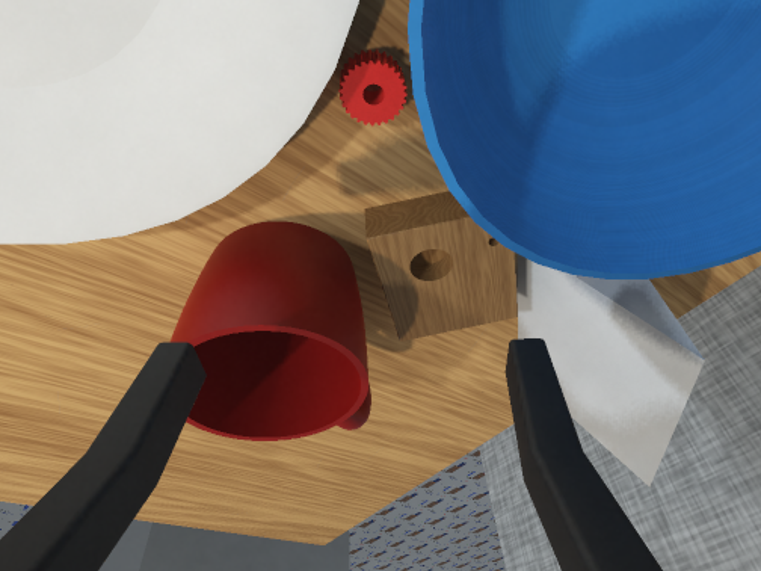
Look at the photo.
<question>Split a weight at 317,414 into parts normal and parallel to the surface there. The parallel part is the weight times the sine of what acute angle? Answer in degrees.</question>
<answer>Approximately 90 deg.</answer>
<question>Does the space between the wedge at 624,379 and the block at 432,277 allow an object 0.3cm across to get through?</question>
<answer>Yes.</answer>
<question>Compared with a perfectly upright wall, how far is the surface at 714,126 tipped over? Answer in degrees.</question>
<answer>Approximately 45 deg.</answer>
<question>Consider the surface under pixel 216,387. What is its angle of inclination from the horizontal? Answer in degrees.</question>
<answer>Approximately 88 deg.</answer>
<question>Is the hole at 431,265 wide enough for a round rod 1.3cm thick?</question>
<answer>Yes.</answer>
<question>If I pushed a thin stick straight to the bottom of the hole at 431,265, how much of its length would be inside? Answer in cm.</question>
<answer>Approximately 1.1cm.</answer>
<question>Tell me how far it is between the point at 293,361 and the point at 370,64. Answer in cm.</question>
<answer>Approximately 14.4cm.</answer>
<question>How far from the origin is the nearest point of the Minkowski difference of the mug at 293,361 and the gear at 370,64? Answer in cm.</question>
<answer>Approximately 5.7cm.</answer>
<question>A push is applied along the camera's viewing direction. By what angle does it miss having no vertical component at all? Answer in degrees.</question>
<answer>Approximately 45 deg.</answer>
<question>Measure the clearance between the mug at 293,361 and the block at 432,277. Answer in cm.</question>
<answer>Approximately 1.1cm.</answer>
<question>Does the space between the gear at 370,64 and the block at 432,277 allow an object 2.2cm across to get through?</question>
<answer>Yes.</answer>
